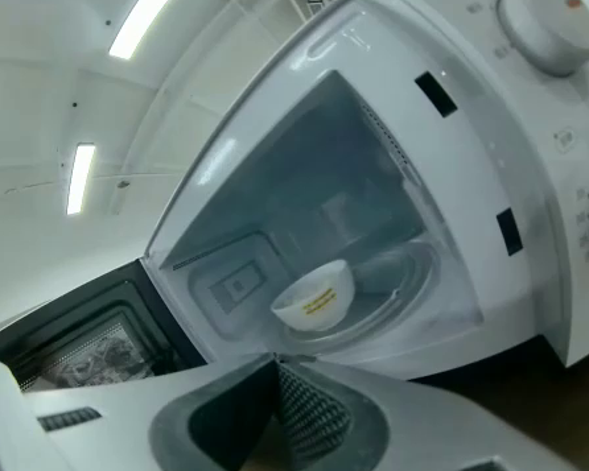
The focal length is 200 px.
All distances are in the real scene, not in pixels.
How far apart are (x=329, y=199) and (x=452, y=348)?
0.323 m

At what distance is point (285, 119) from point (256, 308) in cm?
31.8

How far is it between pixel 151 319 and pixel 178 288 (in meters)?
0.055

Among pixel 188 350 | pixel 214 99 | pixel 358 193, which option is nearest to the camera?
pixel 188 350

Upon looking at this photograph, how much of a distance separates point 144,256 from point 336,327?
25.7 centimetres

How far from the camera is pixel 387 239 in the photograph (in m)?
0.354

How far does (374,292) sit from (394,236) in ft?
0.541

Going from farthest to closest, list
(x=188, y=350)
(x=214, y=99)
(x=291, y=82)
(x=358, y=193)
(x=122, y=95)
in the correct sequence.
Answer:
(x=214, y=99) → (x=122, y=95) → (x=358, y=193) → (x=188, y=350) → (x=291, y=82)

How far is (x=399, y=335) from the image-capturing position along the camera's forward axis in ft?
0.447

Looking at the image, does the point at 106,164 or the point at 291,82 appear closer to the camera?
the point at 291,82

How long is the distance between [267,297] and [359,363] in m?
0.274

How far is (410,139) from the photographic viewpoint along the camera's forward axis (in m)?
0.091

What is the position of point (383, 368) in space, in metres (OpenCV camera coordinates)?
(0.071, 0.101, 0.129)

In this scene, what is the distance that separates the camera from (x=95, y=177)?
224.9 centimetres

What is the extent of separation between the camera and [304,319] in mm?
177

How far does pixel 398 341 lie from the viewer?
133mm

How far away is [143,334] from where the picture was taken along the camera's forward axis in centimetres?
18.9

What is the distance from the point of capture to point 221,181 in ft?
0.476

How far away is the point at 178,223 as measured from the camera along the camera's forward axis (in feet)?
0.588

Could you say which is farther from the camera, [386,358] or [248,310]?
[248,310]

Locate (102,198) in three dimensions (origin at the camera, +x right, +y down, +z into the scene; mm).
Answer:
(-3405, -760, 2663)

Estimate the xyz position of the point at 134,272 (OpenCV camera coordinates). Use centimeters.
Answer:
(-20.6, 4.4, 20.8)

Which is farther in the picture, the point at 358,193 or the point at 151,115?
the point at 151,115
